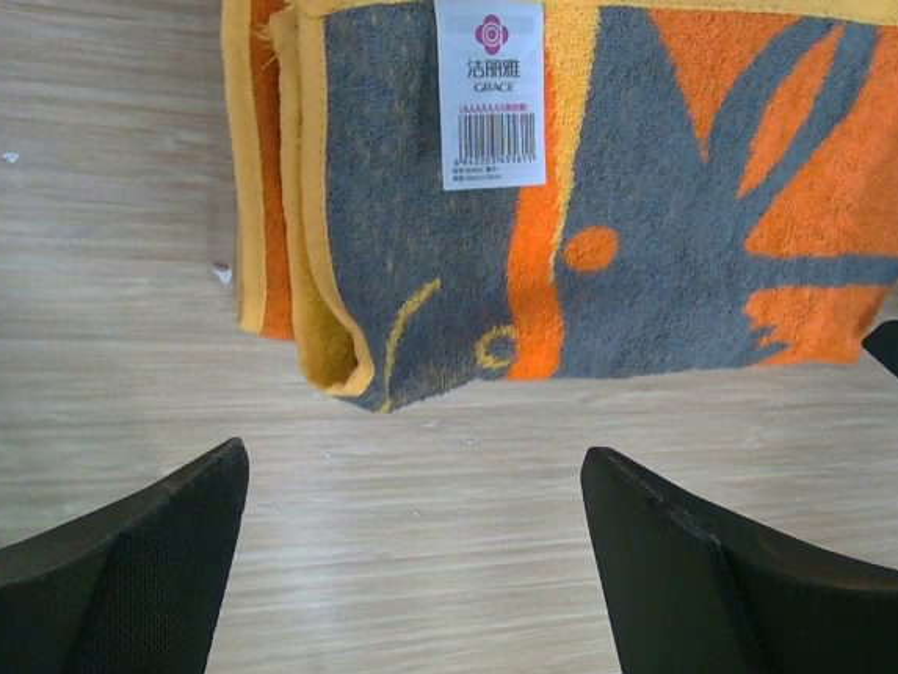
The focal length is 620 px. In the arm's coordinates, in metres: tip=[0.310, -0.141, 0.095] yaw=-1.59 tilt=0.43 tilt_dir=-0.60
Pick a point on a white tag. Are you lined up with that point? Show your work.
White tag: pixel (489, 39)
Spot straight below the gripper: (384, 366)
Error right in the picture ≈ 0.033 m
Error up in the picture ≈ 0.088 m
Picture right, in the arm's axes = (cos(yaw), sin(yaw)) = (cos(-1.59), sin(-1.59)) = (-0.019, -1.000)
Picture up, in the arm's axes = (-sin(yaw), cos(yaw)) = (1.000, -0.019)
Move = error right × picture right + error up × picture up = 0.033 × (-0.019, -1.000) + 0.088 × (1.000, -0.019) = (0.087, -0.035) m
Target = tip + move = (0.310, -0.141) + (0.087, -0.035) = (0.397, -0.176) m
Distance to move = √(0.087² + (-0.035)²) = 0.094 m
Lined up (within 0.02 m)? 0.094 ≥ 0.02, so no
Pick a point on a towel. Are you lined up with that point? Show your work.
Towel: pixel (731, 212)
Spot straight below the gripper: (384, 366)
Error right in the picture ≈ 0.127 m
Error up in the picture ≈ 0.035 m
Picture right, in the arm's axes = (cos(yaw), sin(yaw)) = (cos(-1.59), sin(-1.59)) = (-0.019, -1.000)
Picture up, in the arm's axes = (-sin(yaw), cos(yaw)) = (1.000, -0.019)
Move = error right × picture right + error up × picture up = 0.127 × (-0.019, -1.000) + 0.035 × (1.000, -0.019) = (0.033, -0.128) m
Target = tip + move = (0.310, -0.141) + (0.033, -0.128) = (0.343, -0.269) m
Distance to move = √(0.033² + (-0.128)²) = 0.132 m
Lined up (within 0.02 m)? 0.132 ≥ 0.02, so no
